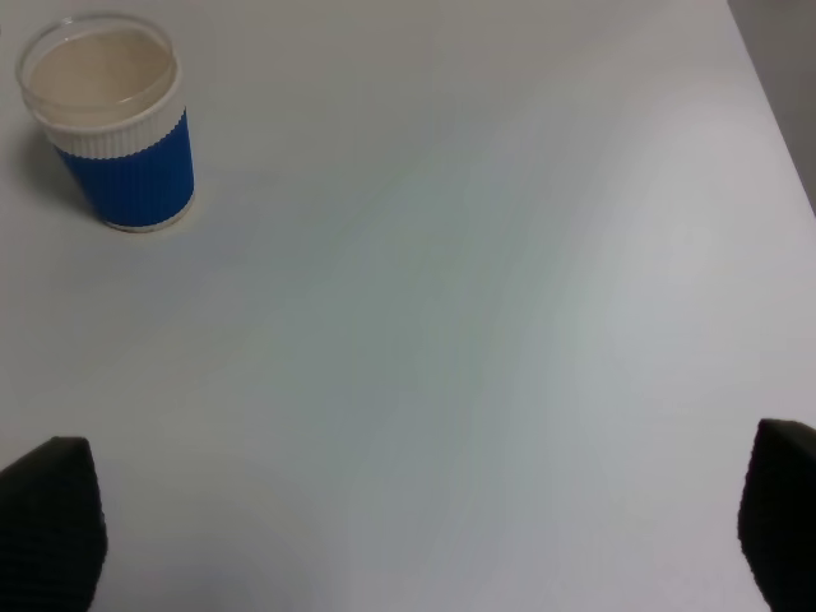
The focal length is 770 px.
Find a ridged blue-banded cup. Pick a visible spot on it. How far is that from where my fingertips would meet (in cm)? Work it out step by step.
Where the fingertips would meet: pixel (435, 508), depth ≈ 12.0 cm
Ridged blue-banded cup: pixel (119, 128), depth ≈ 36.4 cm
Ahead = object depth - fingertip depth = 36.4 - 12.0 = 24.4 cm
Right of the fingertips ≈ -13.9 cm
Down from the fingertips ≈ -11.7 cm
Straight-line distance = sqrt(ahead^2 + right^2 + down^2) = sqrt(24.4^2 + (-13.9)^2 + (-11.7)^2) = 30.4 cm
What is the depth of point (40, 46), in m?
0.373
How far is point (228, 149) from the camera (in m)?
0.476
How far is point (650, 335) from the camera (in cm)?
40.7
